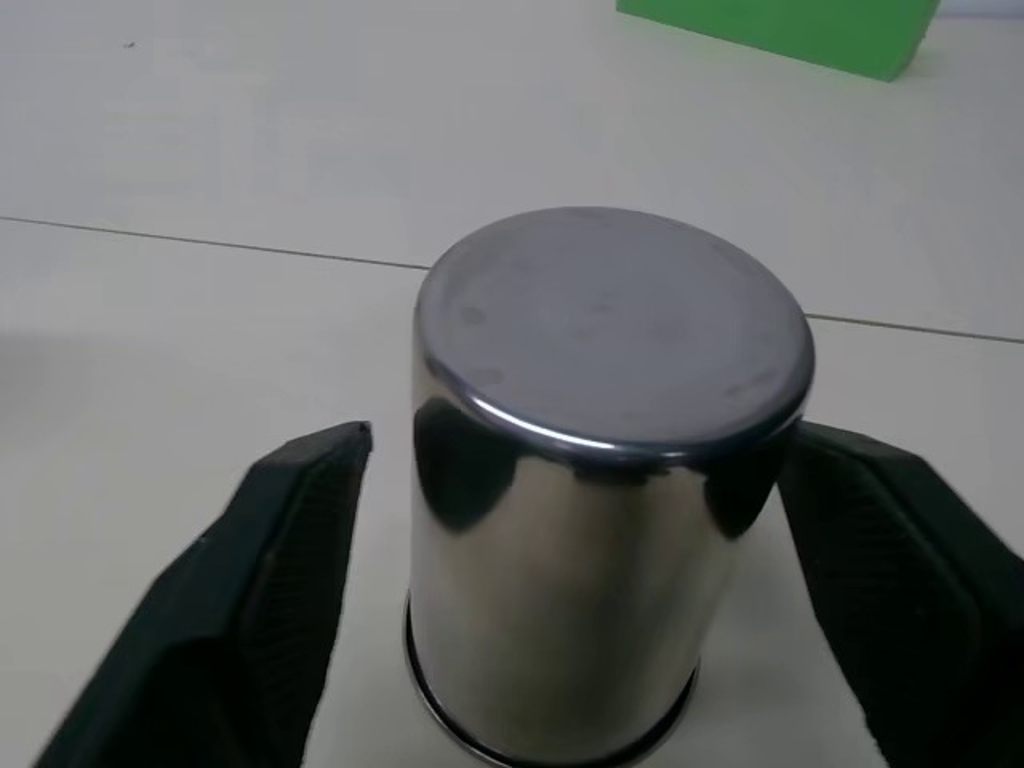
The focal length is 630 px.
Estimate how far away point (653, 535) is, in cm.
7.1
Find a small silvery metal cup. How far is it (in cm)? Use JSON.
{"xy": [613, 367], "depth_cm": 7.1}
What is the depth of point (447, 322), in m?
0.076
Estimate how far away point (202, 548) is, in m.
0.063
